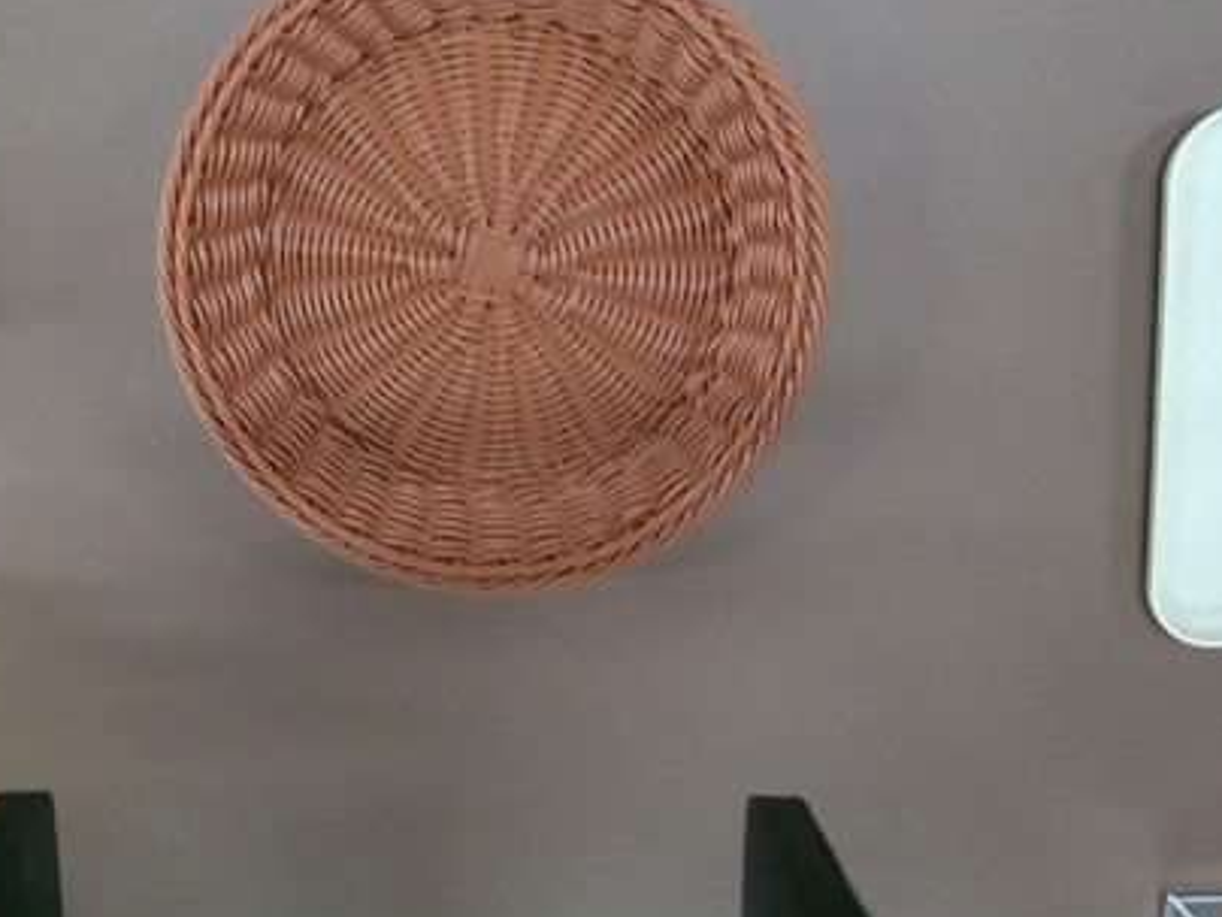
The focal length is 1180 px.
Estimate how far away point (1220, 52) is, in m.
0.530
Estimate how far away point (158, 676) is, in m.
0.622
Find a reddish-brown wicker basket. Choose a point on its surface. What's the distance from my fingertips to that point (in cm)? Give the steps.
Where the fingertips would meet: pixel (411, 812), depth ~ 16.3 cm
Reddish-brown wicker basket: pixel (500, 225), depth ~ 54.6 cm
Ahead = object depth - fingertip depth = 54.6 - 16.3 = 38.3 cm
Right of the fingertips ~ 1.3 cm
Down from the fingertips ~ -15.0 cm
Straight-line distance = sqrt(ahead**2 + right**2 + down**2) = sqrt(38.3**2 + 1.3**2 + (-15.0)**2) = 41.2 cm
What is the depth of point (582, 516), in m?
0.559
